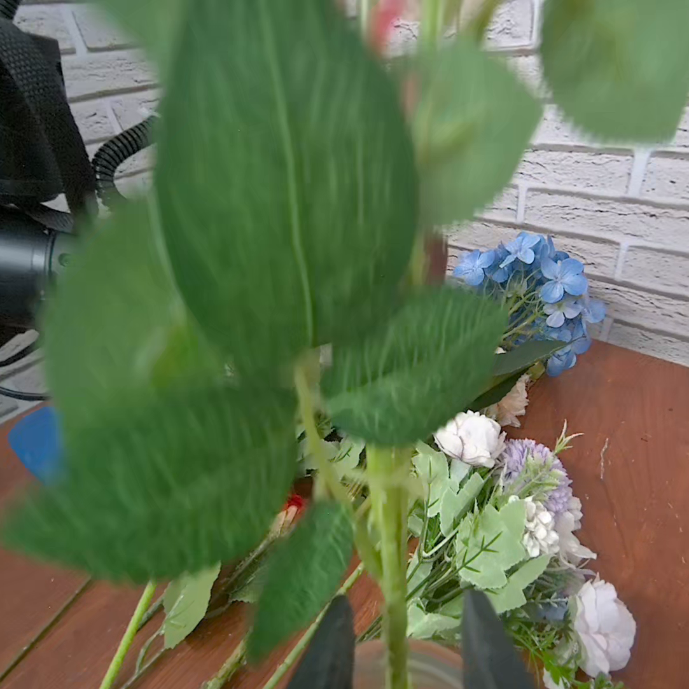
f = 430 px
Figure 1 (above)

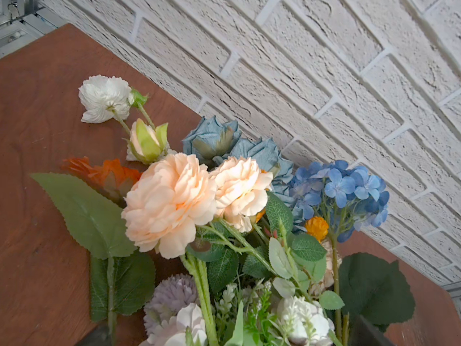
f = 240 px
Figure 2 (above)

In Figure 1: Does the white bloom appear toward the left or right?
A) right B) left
A
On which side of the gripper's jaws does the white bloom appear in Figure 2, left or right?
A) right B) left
B
